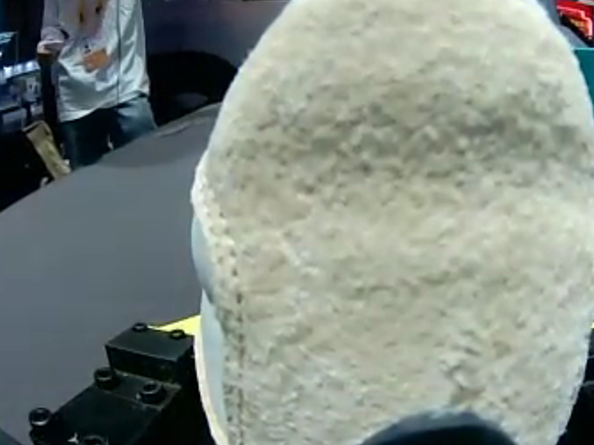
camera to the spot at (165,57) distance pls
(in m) 2.502 m
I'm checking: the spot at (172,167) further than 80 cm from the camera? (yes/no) No
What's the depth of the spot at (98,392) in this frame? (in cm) 7.0 cm
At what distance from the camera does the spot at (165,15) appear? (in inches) 94.5 in
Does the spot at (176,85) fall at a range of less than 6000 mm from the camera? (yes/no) Yes
